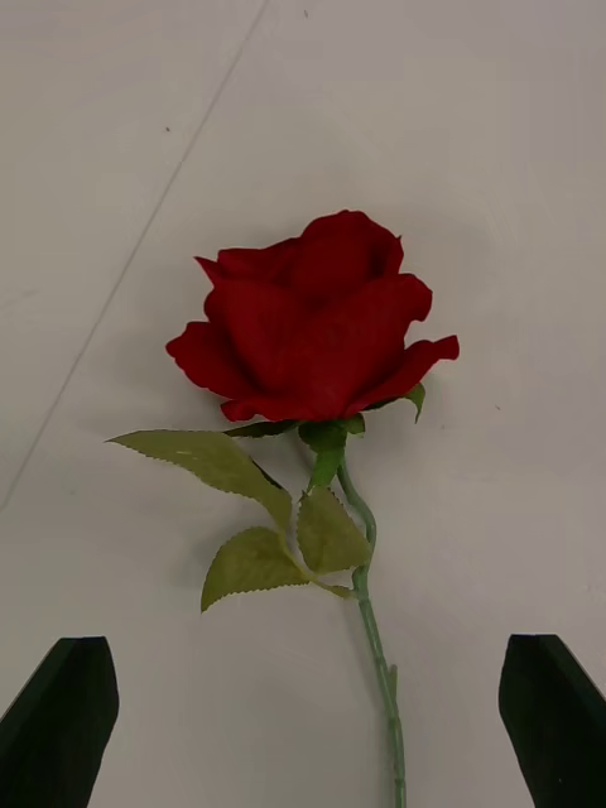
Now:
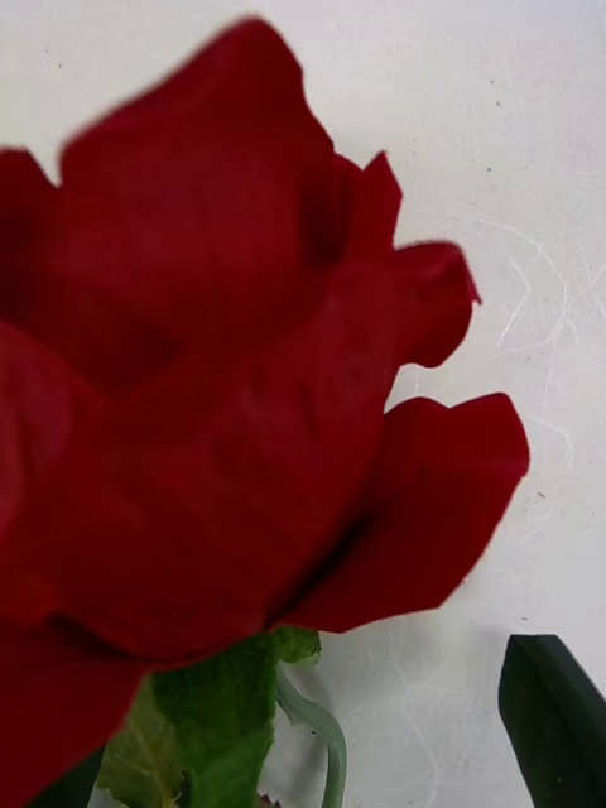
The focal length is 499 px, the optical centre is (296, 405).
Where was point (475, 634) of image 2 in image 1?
[454, 480]
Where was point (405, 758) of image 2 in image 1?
[410, 545]
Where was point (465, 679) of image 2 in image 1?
[447, 505]
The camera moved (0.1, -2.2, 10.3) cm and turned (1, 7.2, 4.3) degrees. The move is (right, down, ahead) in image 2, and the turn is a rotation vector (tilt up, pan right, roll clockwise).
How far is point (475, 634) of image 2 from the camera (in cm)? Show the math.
In image 1: (454, 480)
Lens distortion: small
Without the rotation = (454, 480) rotated by (-1, -7.2, -4.3) degrees = (393, 477)
Shift in y = 477 - 634 = -157 px
Pixels from centre = 477 - 405 = 72 px
Depth = (focal length * move down - pixels from centre * move ahead) / shift = (499 * (-2.2) - 72 * 10.3) / (-157) = (-1097.8 - 741.6) / (-157) = -1839.4 / (-157) = 11.7 cm
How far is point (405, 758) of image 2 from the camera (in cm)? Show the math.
In image 1: (410, 545)
Lens distortion: small
Without the rotation = (410, 545) rotated by (-1, -7.2, -4.3) degrees = (356, 545)
Shift in y = 545 - 758 = -213 px
Pixels from centre = 545 - 405 = 140 px
Depth = (focal length * move down - pixels from centre * move ahead) / shift = (499 * (-2.2) - 140 * 10.3) / (-213) = (-1097.8 - 1442) / (-213) = -2539.8 / (-213) = 11.9 cm
